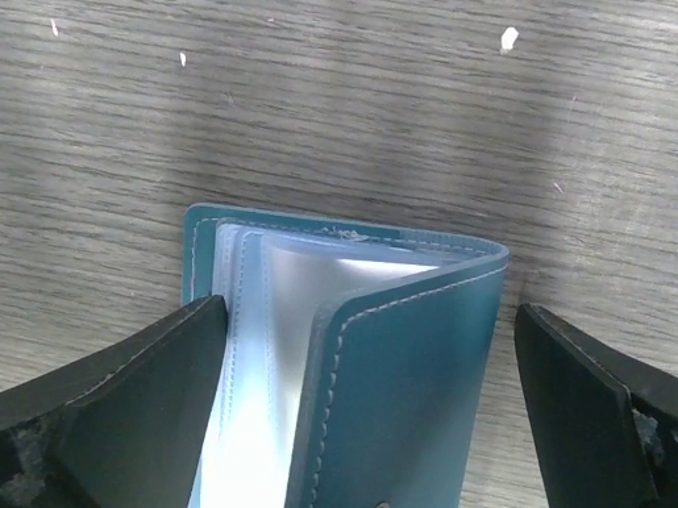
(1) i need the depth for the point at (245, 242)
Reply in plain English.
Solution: Looking through the camera, the point at (245, 242) is about 148 mm away.
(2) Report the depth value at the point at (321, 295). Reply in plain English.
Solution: The point at (321, 295) is at a depth of 140 mm.
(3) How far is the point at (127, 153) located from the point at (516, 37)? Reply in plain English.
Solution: The actual distance between the point at (127, 153) and the point at (516, 37) is close to 105 mm.
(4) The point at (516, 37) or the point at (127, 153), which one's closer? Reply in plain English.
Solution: Between the point at (127, 153) and the point at (516, 37), the one more in the foreground is the point at (516, 37).
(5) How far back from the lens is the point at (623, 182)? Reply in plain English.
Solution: The point at (623, 182) lies at roughly 136 mm from the camera.
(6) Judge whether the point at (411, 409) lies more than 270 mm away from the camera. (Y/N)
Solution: N
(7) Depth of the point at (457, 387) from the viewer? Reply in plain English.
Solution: The depth of the point at (457, 387) is 124 mm.
